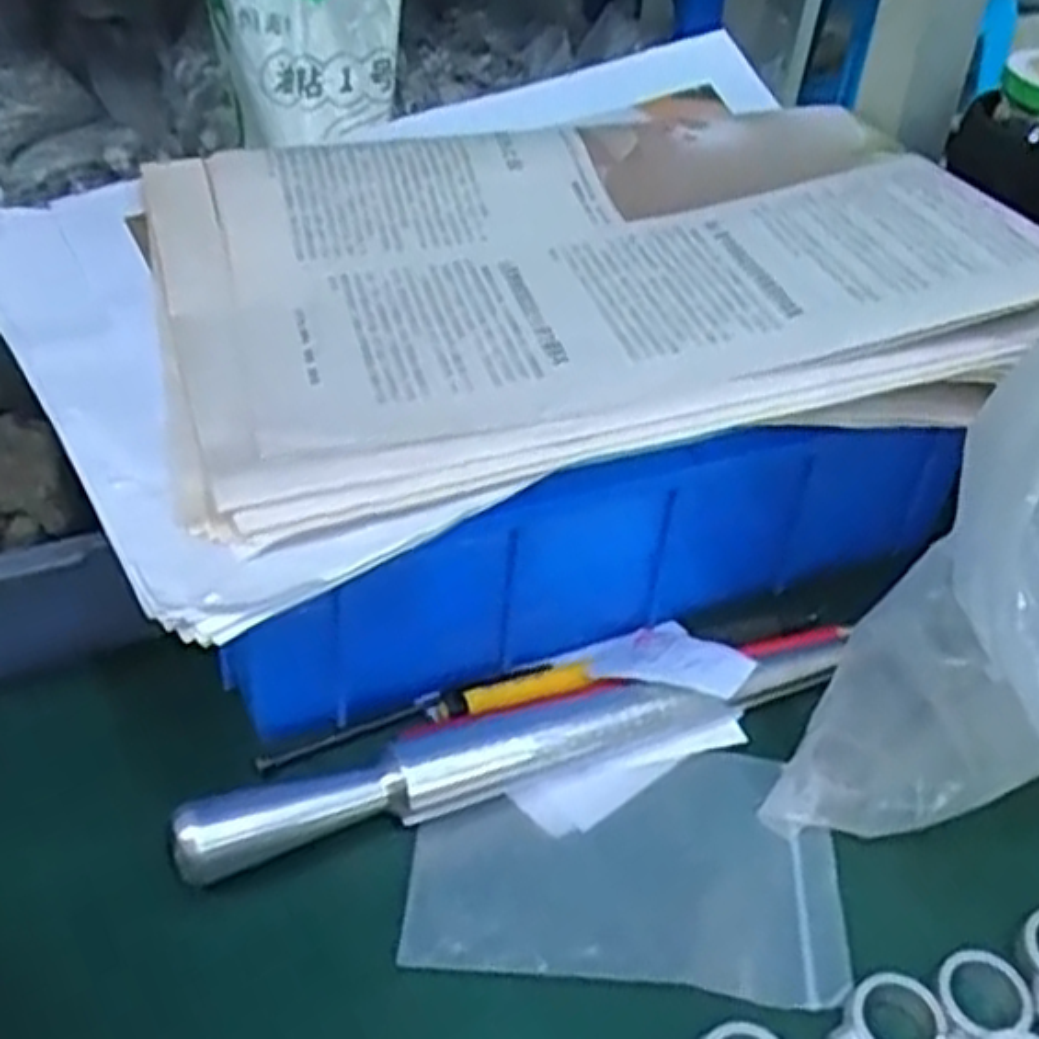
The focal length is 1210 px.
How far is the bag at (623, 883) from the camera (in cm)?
35.3
